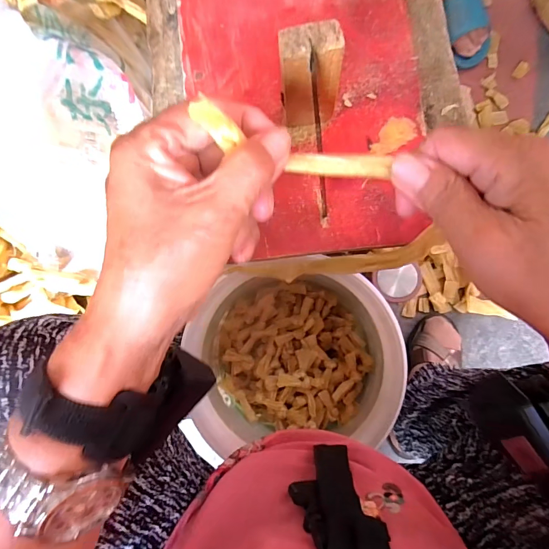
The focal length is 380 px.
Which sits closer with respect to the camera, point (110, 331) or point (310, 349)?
point (110, 331)

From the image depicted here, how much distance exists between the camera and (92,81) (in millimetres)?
520

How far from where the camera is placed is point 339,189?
263 millimetres

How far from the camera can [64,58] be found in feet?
1.690

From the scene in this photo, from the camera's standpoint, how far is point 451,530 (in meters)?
0.283

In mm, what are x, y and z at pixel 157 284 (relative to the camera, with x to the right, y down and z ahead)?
(-48, 4, 156)

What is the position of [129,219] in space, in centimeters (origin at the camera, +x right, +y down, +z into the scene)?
(-6.0, -2.3, 15.7)

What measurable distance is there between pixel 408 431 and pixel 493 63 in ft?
2.365

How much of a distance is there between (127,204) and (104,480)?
0.130 m

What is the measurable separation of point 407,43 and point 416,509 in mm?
351

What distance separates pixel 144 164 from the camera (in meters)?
0.158

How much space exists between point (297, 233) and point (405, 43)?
0.161 m

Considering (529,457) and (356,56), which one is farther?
(356,56)

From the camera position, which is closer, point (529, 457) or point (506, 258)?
point (506, 258)

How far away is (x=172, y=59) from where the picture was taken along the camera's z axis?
0.977 ft

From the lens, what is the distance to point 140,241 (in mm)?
155

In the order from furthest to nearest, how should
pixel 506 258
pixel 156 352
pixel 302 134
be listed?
pixel 302 134
pixel 156 352
pixel 506 258

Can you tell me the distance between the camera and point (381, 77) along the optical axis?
273 mm

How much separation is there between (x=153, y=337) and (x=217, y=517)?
20.3cm

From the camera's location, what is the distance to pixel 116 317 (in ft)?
0.521

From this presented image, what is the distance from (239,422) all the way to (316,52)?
481 mm

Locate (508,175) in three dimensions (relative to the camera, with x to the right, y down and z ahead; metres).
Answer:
(0.096, -0.041, 0.156)

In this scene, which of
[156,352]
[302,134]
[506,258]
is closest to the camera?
[506,258]
